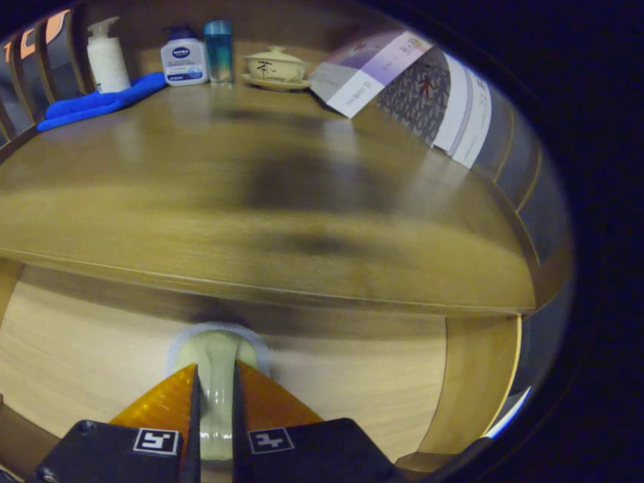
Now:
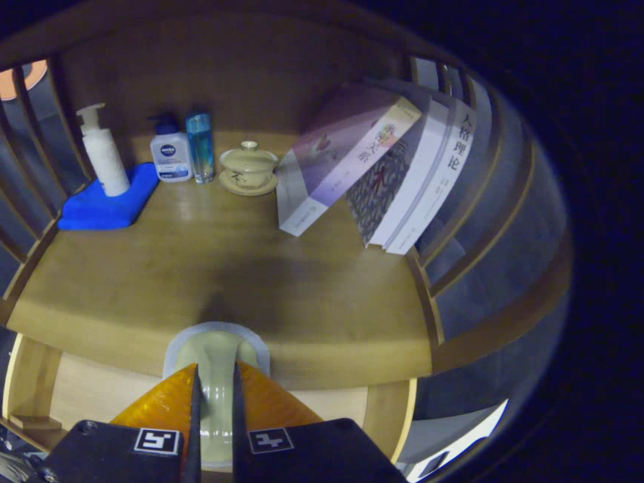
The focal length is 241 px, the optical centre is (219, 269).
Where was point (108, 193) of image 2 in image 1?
[103, 91]
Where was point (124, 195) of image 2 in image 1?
[123, 91]
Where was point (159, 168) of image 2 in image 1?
[168, 71]
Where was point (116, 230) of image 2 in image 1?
[105, 117]
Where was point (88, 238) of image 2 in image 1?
[68, 131]
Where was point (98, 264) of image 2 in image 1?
[70, 145]
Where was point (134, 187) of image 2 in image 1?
[136, 87]
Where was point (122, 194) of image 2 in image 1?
[119, 91]
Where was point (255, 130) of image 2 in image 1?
[281, 41]
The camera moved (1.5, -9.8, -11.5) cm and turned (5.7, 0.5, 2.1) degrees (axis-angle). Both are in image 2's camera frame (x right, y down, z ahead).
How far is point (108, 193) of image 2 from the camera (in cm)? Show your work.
In image 1: (103, 91)
Lens distortion: too large to triangulate
Depth by eye ≈ 33.8 cm
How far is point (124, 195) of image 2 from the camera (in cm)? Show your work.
In image 1: (123, 91)
Lens distortion: too large to triangulate
Depth by eye ≈ 33.6 cm
